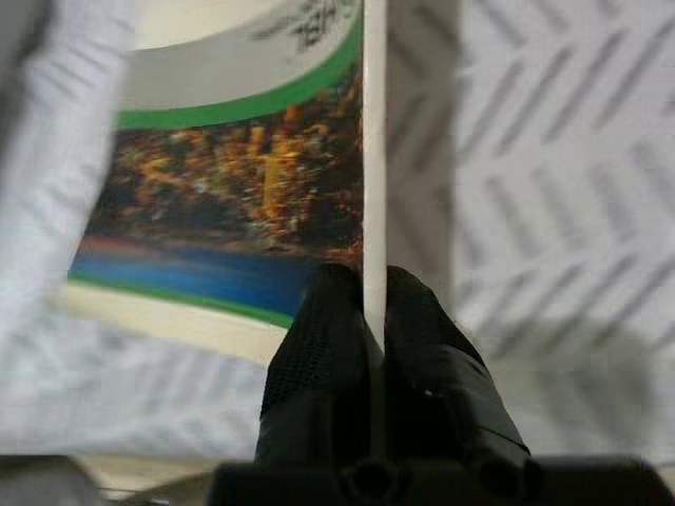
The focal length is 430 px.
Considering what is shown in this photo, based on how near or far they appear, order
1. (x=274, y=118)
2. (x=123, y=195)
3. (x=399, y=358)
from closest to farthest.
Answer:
(x=399, y=358) < (x=274, y=118) < (x=123, y=195)

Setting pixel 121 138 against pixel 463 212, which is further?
pixel 121 138

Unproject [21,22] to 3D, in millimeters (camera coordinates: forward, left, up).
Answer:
(224, 165, 119)

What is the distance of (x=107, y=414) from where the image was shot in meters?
0.187

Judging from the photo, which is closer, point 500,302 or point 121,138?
point 500,302

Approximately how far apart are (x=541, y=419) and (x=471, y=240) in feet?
0.186

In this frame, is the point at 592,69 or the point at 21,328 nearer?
the point at 592,69

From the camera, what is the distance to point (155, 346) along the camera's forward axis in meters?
0.173

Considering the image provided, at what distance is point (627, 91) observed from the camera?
0.122m

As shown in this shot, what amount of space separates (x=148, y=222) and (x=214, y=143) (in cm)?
4.3

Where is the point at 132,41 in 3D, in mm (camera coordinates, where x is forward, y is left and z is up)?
(195, 94, 95)

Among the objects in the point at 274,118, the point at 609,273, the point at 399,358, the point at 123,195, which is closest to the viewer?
the point at 399,358

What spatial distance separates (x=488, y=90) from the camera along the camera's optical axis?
0.447 ft

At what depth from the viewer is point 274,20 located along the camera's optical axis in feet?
0.500

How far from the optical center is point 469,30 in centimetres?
14.0

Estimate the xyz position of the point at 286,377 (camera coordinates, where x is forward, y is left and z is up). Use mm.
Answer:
(66, 8, -20)

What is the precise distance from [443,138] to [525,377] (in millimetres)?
79

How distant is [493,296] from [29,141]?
22.9cm

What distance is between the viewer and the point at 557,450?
12.2 cm

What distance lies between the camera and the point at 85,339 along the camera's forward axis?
0.623 ft

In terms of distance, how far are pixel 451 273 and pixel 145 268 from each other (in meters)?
0.119

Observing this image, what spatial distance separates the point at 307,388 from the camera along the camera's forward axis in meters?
0.063

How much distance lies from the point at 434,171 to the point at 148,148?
116mm
